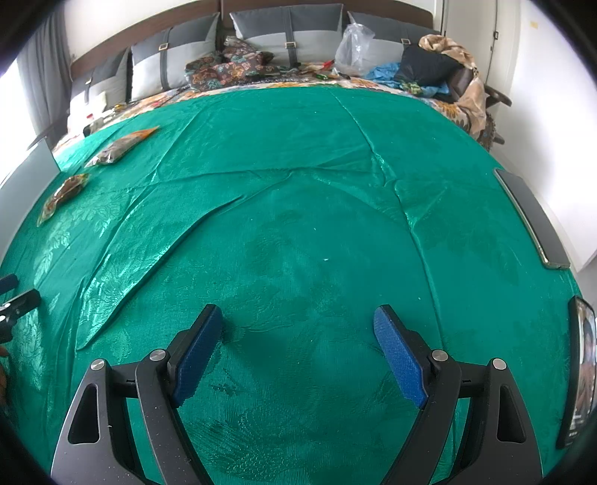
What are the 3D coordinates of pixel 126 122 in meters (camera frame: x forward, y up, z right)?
(0.375, 0.296, -0.401)

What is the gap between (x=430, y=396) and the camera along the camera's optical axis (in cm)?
4.9

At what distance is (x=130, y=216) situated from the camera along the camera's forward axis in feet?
0.547

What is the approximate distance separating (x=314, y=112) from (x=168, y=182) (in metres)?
0.225

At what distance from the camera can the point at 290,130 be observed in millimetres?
249

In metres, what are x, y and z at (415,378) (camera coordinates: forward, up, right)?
(0.060, -0.044, 0.040)

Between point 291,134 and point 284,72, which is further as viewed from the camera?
point 284,72

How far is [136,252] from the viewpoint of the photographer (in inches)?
5.60

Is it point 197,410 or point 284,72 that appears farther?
point 284,72

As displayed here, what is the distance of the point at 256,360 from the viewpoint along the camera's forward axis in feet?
0.332

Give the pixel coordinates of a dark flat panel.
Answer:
[532, 216]

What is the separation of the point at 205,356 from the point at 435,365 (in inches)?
3.47

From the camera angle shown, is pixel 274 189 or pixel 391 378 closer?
pixel 391 378

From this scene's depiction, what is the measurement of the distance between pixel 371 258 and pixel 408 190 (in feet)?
0.285

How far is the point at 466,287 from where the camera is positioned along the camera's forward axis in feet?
0.393

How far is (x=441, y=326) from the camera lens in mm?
106

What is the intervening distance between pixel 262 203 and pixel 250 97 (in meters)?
0.320

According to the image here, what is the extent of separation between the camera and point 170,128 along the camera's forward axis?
0.947 ft
